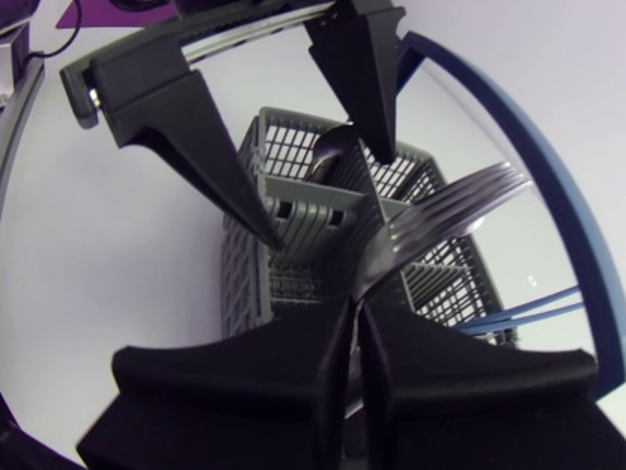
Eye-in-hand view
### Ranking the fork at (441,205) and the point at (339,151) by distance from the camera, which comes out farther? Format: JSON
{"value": "point at (339,151)"}

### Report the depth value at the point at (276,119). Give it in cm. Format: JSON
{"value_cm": 24.1}

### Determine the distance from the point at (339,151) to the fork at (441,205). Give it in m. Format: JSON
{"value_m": 0.174}

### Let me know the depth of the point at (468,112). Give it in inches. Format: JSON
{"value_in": 30.0}

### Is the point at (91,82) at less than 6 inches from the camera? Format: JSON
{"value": true}

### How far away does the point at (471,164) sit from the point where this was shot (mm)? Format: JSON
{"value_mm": 577}

